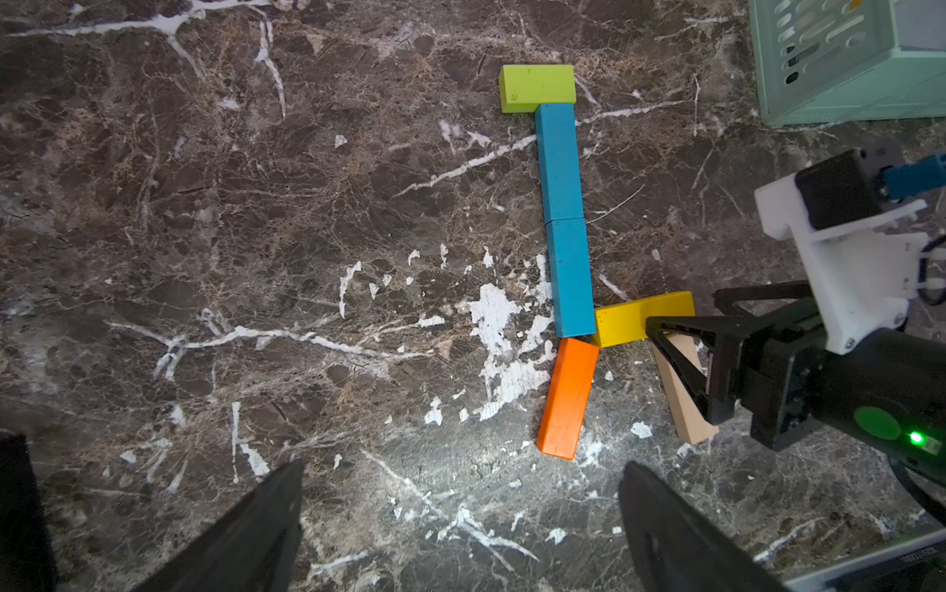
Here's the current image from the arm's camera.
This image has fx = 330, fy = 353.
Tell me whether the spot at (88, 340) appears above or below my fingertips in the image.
Above
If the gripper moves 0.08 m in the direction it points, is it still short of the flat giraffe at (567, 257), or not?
Yep
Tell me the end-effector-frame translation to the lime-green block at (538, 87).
Right 6.2 cm, up 10.8 cm, forward 25.0 cm
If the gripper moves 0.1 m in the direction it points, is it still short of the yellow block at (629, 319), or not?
Yep
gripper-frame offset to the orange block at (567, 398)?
Right 8.6 cm, down 10.4 cm, forward 14.4 cm
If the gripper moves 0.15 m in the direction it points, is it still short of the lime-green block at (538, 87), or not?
Yep
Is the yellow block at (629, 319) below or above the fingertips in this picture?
Above
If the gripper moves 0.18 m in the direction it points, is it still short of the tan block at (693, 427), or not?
Nope
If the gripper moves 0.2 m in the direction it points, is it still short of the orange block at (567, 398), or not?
Nope
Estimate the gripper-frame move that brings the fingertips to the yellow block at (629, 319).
Right 14.1 cm, down 5.4 cm, forward 17.8 cm
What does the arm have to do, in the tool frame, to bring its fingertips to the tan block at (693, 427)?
Right 20.1 cm, down 13.7 cm, forward 14.6 cm
